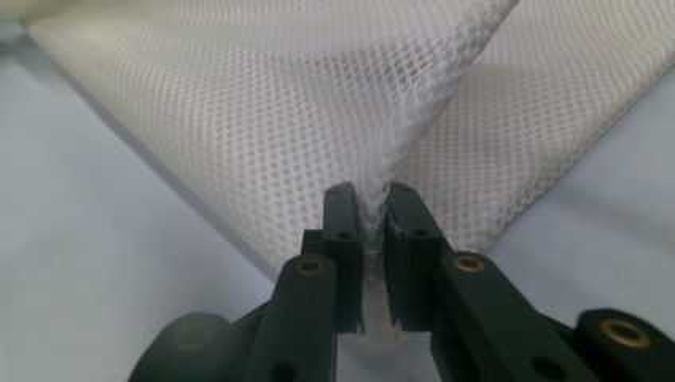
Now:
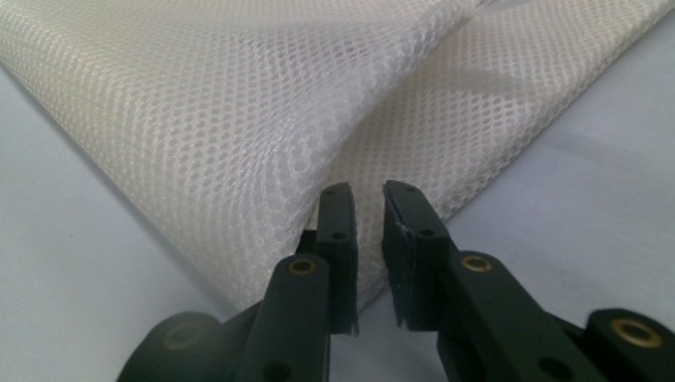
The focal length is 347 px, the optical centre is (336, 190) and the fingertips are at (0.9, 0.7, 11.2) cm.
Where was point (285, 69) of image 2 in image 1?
[342, 89]
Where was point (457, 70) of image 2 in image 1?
[502, 87]
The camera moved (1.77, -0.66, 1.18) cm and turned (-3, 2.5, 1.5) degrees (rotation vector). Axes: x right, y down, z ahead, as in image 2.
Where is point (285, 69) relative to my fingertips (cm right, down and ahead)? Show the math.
In image 1: (342, 89)
Lens distortion: small
Corrected for the turn = (342, 89) rotated by (3, -2.5, -1.5) degrees = (324, 69)
Shift in x = 324 - 285 = 39 px
Pixels from centre = 324 - 336 = -12 px
Depth = (focal length * move right - pixels from centre * move ahead) / shift = (347 * 1.77 - (-12) * 1.18) / 39 = (614.19 - (-14.16)) / 39 = 628.35 / 39 = 16.1 cm
Right of the camera = (x - centre x) * depth / focal length = (285 - 336) * 16.1 / 347 = -2.4 cm
Down from the camera = (y - centre y) * depth / focal length = (69 - 190) * 16.1 / 347 = -5.6 cm
Offset = (right, down, depth) - fingertips = (-2.4, -5.6, 16.1) - (0.9, 0.7, 11.2) = (-3.3, -6.3, 4.9) cm
Would closing now pinch that exact spot? no
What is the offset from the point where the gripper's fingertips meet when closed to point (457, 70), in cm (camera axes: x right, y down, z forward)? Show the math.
In image 1: (502, 87)
Lens distortion: small
Corrected for the turn = (502, 87) rotated by (3, -2.5, -1.5) degrees = (483, 65)
Shift in x = 483 - 457 = 26 px
Pixels from centre = 483 - 336 = 147 px
Depth = (focal length * move right - pixels from centre * move ahead) / shift = (347 * 1.77 - 147 * 1.18) / 26 = (614.19 - 173.46) / 26 = 440.73 / 26 = 17.0 cm
Right of the camera = (x - centre x) * depth / focal length = (457 - 336) * 17.0 / 347 = 5.9 cm
Down from the camera = (y - centre y) * depth / focal length = (70 - 190) * 17.0 / 347 = -5.9 cm
Offset = (right, down, depth) - fingertips = (5.9, -5.9, 17.0) - (0.9, 0.7, 11.2) = (5.0, -6.6, 5.8) cm
Would closing now pinch that exact spot? no
